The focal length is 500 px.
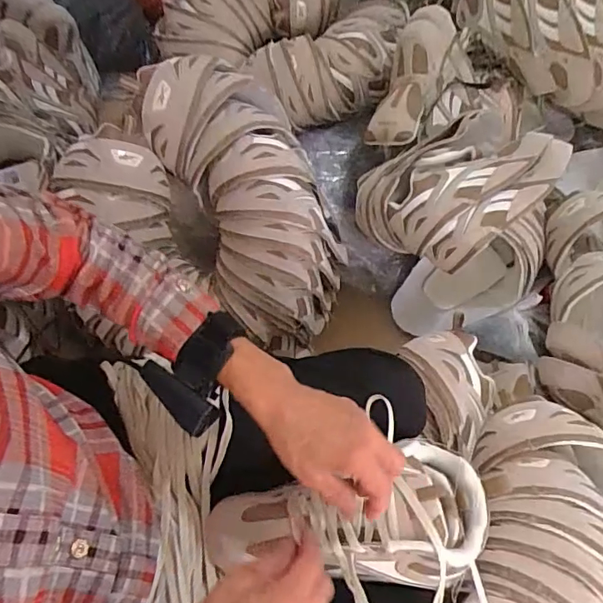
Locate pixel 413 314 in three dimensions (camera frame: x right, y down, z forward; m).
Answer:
(0.207, 0.024, 0.917)

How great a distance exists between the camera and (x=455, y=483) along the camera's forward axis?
0.472 m

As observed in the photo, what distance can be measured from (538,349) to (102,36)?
1.130 meters

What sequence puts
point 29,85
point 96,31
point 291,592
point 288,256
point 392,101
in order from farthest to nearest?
1. point 96,31
2. point 29,85
3. point 392,101
4. point 288,256
5. point 291,592

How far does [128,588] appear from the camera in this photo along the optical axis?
0.381 meters

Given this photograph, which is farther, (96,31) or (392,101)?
(96,31)

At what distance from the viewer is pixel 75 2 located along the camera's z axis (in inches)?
44.89

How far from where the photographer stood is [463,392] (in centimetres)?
59.3

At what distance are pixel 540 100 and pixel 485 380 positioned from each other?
0.636 meters

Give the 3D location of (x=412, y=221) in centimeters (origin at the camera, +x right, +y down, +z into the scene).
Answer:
(15.9, -11.5, 70.8)

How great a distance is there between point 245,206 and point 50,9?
2.147ft

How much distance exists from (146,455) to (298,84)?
0.690 meters

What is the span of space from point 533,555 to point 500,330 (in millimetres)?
402

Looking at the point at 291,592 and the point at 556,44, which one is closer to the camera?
the point at 291,592

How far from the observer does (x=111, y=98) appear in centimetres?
111.4

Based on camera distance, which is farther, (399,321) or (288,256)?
(399,321)

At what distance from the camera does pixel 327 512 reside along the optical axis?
44.4 cm

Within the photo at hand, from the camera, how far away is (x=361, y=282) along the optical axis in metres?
0.880

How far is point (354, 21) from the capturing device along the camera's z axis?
0.883 m

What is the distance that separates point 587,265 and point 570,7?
43.0 cm

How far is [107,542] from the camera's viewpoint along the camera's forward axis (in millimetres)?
374

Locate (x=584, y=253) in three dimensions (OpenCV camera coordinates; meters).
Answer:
(0.466, -0.079, 0.817)

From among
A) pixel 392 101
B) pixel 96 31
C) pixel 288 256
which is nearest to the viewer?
pixel 288 256
